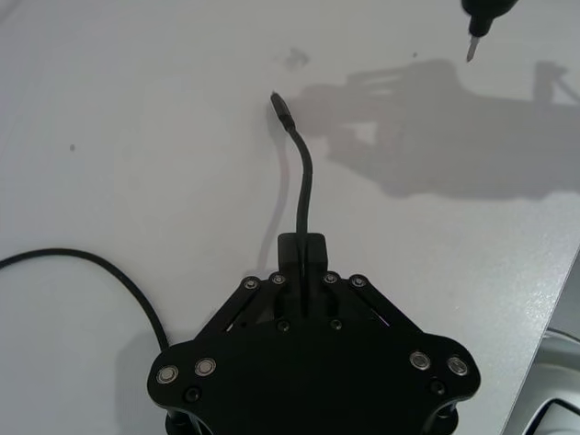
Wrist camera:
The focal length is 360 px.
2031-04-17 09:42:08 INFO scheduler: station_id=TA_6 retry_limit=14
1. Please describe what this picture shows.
The picture shows a black robotic gripper above a pale work surface, with a dark cable extending from between its jaws, another cable to the left and a broad shadow to the right.
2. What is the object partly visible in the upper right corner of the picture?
It is a black object with a thin, pointed metallic tip.
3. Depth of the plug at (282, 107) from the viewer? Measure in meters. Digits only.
0.243
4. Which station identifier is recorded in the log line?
The recorded station identifier is TA_6.
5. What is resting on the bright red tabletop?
The tabletop is pale grey or white, not red.
